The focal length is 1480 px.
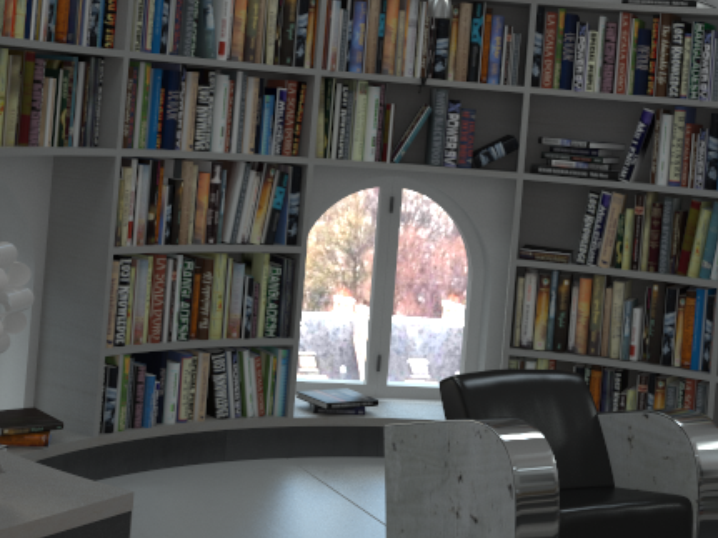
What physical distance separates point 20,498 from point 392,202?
13.0ft

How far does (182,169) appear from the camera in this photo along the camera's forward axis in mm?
6010

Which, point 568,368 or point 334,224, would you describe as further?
point 334,224

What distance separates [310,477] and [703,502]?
2.10m

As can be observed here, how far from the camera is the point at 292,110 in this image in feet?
20.6

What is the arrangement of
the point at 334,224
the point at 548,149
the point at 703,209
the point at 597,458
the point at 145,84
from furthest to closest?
the point at 334,224, the point at 548,149, the point at 703,209, the point at 145,84, the point at 597,458

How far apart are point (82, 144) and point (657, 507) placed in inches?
101

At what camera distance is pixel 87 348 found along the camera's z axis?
19.1ft

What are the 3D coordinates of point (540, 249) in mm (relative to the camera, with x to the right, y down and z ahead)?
(807, -89, 6559)

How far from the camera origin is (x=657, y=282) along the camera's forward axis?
20.9 ft

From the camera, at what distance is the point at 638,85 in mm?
6313

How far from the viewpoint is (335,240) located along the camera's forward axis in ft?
108

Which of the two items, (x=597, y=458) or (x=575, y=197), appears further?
(x=575, y=197)

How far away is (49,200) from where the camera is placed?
5.91 meters

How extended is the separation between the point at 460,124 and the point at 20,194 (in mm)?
1905

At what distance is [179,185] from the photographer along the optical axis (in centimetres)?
597

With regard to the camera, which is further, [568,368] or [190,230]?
[568,368]

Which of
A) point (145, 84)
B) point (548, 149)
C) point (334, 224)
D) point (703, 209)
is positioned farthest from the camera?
point (334, 224)

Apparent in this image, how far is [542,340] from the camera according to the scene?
652 cm

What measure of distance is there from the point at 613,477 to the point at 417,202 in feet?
94.8

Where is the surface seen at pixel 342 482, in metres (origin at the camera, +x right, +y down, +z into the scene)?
(-0.06, 0.85, 6.10)

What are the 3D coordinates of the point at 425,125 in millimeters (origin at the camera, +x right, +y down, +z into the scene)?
(304, -654, 6719)

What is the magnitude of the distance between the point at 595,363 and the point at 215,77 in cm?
205
